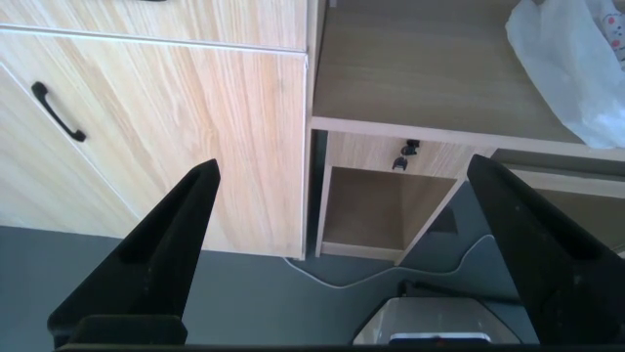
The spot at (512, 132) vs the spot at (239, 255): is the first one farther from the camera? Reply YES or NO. NO.
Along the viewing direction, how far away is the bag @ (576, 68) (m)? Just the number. 0.487
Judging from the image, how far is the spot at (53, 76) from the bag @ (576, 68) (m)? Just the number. 0.817
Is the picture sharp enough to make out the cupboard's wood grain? Yes, the grain is visible
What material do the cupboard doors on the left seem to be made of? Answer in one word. Wood
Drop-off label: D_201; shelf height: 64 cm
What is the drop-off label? The drop-off label is D_201.
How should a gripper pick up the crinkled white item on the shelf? Pinch it gently to avoid tearing
